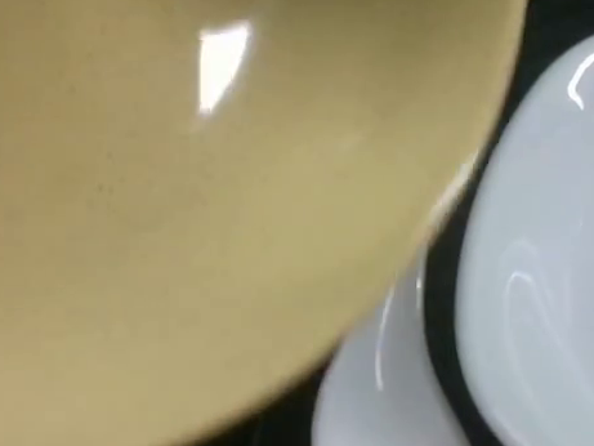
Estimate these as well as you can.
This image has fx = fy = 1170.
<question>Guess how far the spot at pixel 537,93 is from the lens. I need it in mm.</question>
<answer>I'd say 282 mm.</answer>
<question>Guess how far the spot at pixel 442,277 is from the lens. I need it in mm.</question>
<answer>I'd say 290 mm.</answer>
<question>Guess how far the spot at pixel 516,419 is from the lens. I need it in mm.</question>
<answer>I'd say 246 mm.</answer>
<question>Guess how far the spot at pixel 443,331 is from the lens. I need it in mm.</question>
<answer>I'd say 283 mm.</answer>
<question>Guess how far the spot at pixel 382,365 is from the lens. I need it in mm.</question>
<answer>I'd say 273 mm.</answer>
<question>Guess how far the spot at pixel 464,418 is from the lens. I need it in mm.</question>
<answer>I'd say 273 mm.</answer>
